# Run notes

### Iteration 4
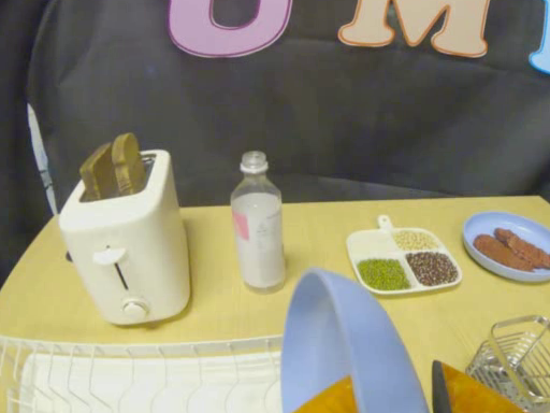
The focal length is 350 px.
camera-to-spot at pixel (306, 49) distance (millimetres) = 685
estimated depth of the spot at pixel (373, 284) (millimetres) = 448
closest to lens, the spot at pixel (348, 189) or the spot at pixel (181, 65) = spot at pixel (181, 65)

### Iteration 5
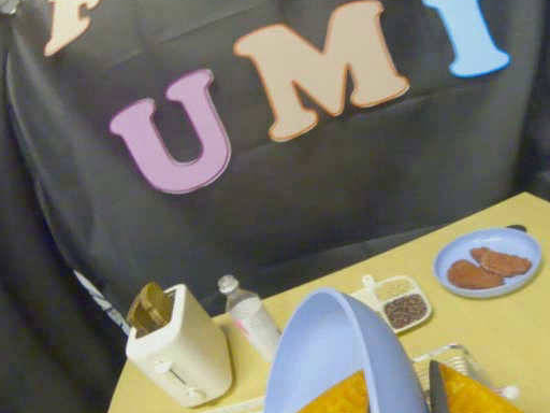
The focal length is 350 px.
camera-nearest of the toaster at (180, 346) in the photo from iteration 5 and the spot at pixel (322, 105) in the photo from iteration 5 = toaster at (180, 346) in the photo from iteration 5
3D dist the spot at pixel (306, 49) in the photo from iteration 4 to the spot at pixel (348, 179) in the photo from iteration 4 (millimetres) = 366
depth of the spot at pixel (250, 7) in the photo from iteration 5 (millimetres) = 744
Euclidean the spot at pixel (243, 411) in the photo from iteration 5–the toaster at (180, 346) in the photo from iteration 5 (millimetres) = 150
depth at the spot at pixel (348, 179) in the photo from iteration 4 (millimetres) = 841
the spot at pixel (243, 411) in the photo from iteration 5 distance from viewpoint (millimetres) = 472
